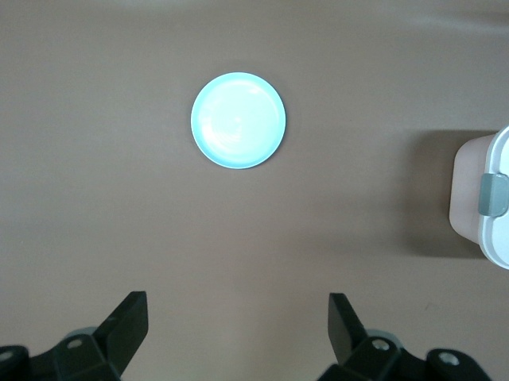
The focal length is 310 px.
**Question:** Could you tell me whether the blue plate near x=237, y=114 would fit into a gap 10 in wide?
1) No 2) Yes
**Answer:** 2

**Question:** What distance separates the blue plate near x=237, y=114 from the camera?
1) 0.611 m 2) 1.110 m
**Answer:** 1

